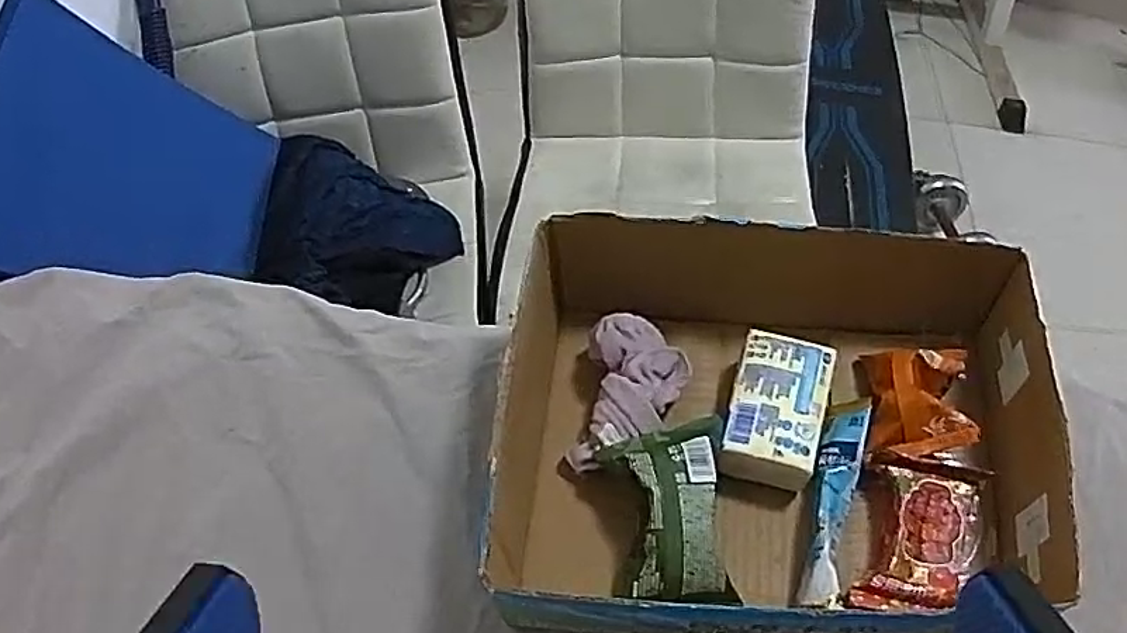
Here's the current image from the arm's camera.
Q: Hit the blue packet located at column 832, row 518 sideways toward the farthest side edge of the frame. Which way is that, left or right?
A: Left
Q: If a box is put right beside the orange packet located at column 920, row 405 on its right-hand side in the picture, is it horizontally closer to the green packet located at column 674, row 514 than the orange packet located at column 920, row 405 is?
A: No
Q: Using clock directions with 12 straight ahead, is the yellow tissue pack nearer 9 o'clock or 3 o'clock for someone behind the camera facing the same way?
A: 3 o'clock
